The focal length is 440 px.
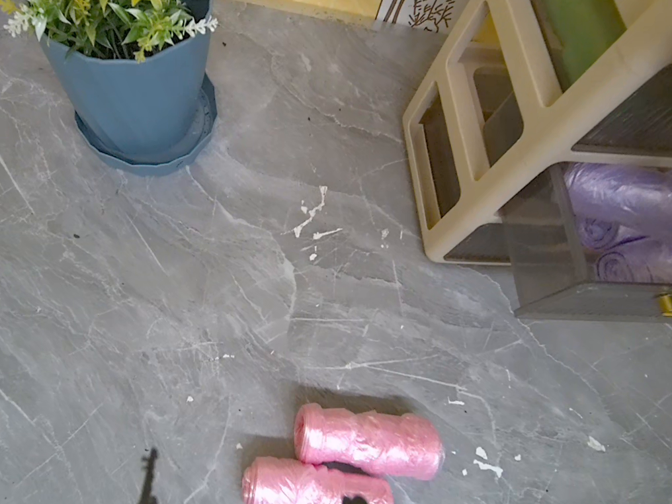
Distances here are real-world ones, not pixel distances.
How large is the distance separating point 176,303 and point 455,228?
23.2 centimetres

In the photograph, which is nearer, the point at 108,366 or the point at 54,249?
the point at 108,366

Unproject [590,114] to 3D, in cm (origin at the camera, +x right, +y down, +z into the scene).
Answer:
(12.7, -6.6, 26.4)

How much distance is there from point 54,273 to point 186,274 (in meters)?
0.109

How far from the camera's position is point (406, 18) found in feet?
1.903

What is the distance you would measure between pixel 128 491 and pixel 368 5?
0.545 m

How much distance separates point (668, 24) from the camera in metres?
0.224

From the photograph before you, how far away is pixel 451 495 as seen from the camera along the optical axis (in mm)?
356

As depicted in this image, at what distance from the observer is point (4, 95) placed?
37.4 centimetres

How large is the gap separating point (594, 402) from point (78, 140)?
1.655ft

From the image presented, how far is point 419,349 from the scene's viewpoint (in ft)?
1.301

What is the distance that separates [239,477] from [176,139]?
276 mm

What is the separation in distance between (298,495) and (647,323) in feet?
1.200

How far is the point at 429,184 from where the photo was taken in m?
0.438

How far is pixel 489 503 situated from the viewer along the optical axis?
0.362 metres

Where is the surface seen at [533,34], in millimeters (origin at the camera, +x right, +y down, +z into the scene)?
(119, -128, 317)

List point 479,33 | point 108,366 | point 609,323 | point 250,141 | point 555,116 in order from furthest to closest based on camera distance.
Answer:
point 609,323 > point 250,141 > point 479,33 > point 108,366 > point 555,116

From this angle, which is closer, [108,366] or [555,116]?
[555,116]

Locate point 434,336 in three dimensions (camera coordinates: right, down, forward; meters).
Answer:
(0.081, 0.069, 0.406)

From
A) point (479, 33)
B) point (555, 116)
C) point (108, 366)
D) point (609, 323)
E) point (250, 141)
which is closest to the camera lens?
point (555, 116)

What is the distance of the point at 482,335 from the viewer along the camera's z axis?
41.9 centimetres

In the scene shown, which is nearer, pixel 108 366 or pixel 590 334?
pixel 108 366

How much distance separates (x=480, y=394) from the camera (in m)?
0.396
